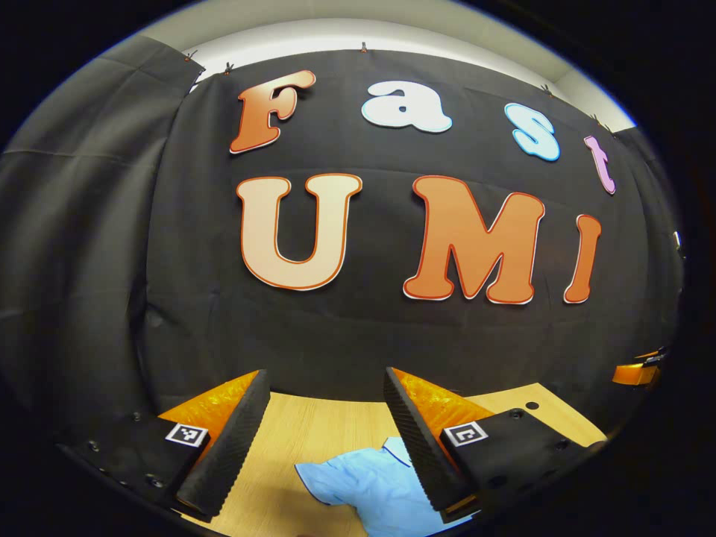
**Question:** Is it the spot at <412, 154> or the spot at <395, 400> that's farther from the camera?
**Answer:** the spot at <412, 154>

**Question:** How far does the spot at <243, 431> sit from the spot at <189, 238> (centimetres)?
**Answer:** 67.0 cm

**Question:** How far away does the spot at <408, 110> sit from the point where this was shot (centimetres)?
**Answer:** 48.5 cm

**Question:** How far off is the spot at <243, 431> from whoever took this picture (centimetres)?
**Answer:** 7.9 cm

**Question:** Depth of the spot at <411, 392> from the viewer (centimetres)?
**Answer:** 11.3 cm

